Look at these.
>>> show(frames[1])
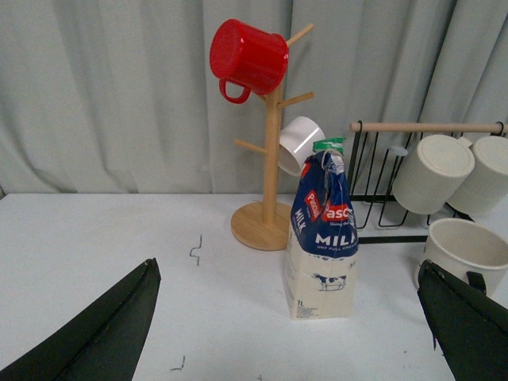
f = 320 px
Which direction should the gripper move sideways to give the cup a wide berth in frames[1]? Left
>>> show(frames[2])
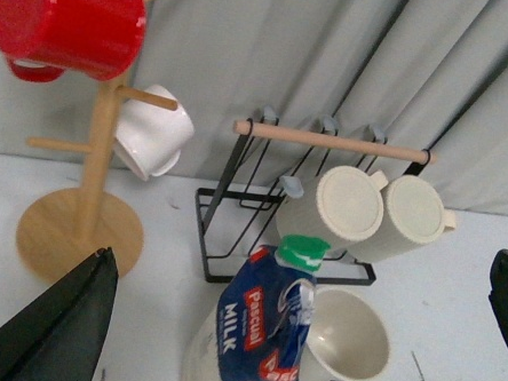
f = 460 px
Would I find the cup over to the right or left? Left
